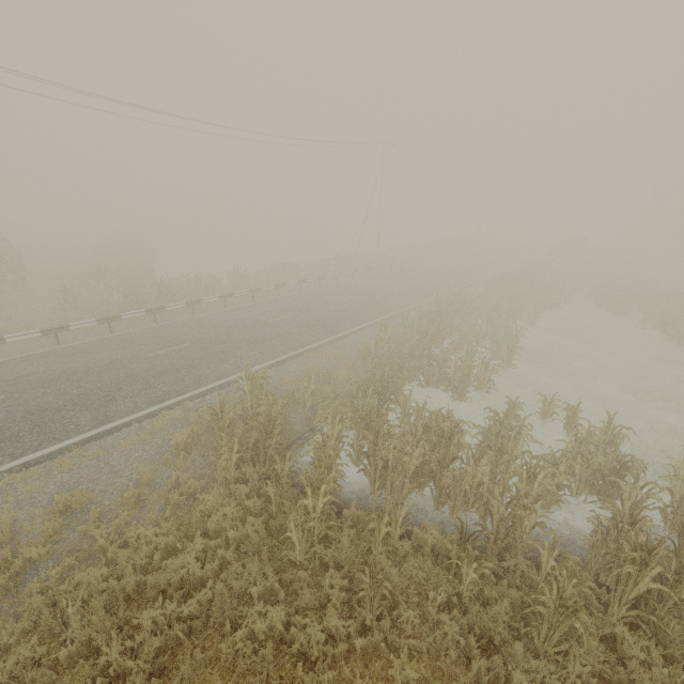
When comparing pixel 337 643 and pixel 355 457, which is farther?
pixel 355 457

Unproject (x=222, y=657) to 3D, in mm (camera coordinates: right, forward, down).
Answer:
(-1730, 4965, 4585)

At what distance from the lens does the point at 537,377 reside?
1517cm

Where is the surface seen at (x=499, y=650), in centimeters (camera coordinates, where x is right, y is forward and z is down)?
(243, 527, 475)

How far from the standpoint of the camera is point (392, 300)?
73.5ft

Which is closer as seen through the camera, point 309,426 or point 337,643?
point 337,643

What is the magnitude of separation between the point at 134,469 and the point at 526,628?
8.37 metres

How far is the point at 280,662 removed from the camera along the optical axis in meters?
5.04

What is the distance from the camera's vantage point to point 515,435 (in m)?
8.40

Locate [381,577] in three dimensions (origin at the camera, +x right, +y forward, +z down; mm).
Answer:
(611, 5355, 3690)

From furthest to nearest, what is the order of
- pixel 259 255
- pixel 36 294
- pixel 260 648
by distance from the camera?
1. pixel 259 255
2. pixel 36 294
3. pixel 260 648

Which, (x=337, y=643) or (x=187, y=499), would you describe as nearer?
(x=337, y=643)

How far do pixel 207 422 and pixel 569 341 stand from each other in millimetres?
19561

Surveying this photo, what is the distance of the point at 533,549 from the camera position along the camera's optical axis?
6906 millimetres

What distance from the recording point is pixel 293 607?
5.38 metres

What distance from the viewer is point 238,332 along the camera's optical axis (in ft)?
52.2

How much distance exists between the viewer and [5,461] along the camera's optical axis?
804 cm

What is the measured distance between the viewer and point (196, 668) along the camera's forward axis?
192 inches

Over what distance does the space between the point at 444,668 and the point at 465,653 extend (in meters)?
0.42

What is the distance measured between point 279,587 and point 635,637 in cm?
546

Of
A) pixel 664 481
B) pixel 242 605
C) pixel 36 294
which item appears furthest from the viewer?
pixel 36 294

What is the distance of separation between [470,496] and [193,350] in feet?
37.4
